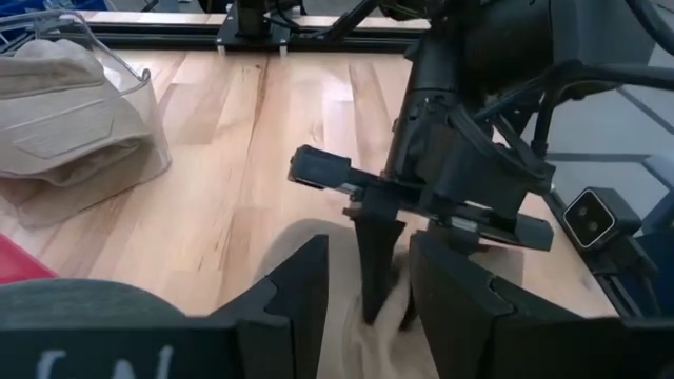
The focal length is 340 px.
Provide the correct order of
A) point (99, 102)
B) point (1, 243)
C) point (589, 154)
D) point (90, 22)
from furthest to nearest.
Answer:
point (589, 154), point (90, 22), point (99, 102), point (1, 243)

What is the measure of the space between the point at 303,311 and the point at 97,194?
36.6 centimetres

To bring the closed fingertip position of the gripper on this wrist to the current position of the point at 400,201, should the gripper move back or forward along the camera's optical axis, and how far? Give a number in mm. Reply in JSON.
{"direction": "forward", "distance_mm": 112}

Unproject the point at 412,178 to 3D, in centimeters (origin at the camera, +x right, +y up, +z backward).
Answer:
(4.7, 1.0, -21.9)

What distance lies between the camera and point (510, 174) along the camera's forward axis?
18.0 centimetres

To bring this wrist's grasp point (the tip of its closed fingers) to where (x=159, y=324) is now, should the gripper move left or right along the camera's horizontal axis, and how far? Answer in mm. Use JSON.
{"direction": "left", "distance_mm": 29}

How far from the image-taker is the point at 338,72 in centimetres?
58.8

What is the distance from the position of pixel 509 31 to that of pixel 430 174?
0.085 m

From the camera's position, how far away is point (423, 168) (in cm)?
20.6

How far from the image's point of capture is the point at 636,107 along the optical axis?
2.447 metres

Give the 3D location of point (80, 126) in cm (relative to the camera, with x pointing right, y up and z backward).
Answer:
(-22.4, 5.7, -29.2)

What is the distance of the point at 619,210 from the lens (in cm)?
30.2

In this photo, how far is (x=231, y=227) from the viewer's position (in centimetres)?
33.9

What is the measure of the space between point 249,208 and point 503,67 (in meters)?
0.267

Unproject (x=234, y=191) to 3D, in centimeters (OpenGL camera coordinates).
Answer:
(-11.6, 0.2, -37.5)

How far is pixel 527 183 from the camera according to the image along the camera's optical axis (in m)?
0.184

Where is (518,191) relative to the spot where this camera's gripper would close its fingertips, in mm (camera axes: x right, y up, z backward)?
(87, 20, -76)

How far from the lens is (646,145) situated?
210.2 centimetres

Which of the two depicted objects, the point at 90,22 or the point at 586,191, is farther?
the point at 90,22

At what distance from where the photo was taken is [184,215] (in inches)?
13.65

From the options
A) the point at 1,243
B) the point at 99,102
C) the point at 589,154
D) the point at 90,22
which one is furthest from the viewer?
the point at 589,154

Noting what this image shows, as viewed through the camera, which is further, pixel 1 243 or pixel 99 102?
pixel 99 102

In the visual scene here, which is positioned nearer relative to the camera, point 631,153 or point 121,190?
point 121,190

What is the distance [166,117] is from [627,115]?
2975 mm

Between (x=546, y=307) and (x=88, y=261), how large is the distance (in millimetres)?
360

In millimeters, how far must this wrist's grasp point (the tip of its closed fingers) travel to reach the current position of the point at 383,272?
126

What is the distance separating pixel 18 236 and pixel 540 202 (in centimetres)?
53.7
